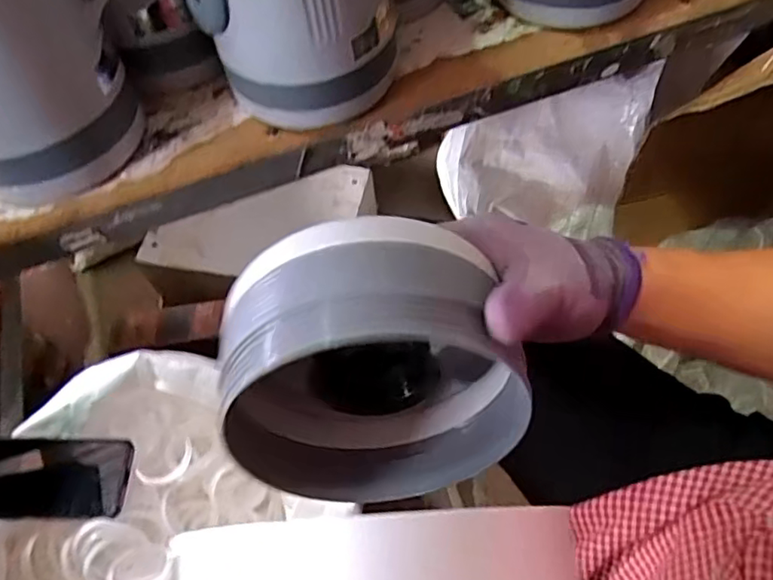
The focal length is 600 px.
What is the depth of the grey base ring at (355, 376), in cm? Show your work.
Opposite edges: (217, 356), (525, 356)
Physical span ≈ 16.5 cm
Span in the image = 525 − 217 = 308 px
Depth = focal length × physical span / span in the image = 600 × 16.5 / 308 = 32.1 cm
